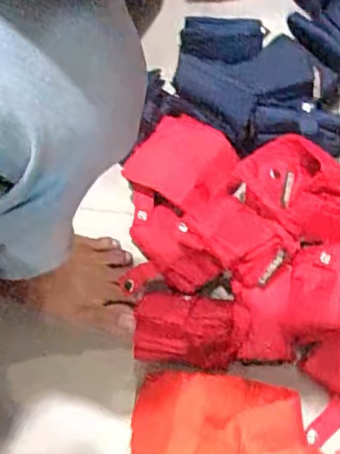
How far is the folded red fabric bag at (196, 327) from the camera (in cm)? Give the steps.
Opposite edges: (135, 320), (245, 336)
Actual size ≈ 10.6 cm
Size in pixels = √((245 - 135)² + (336 - 320)²) = 111 px
Focal length ≈ 610 px
Depth = focal length · actual size / size in pixels = 610 · 10.6 / 111 = 58.3 cm
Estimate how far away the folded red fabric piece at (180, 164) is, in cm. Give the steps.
Opposite edges: (124, 164), (237, 163)
Actual size ≈ 11.7 cm
Size in pixels = √((237 - 124)² + (164 - 163)²) = 113 px
Depth = focal length · actual size / size in pixels = 610 · 11.7 / 113 = 63.2 cm
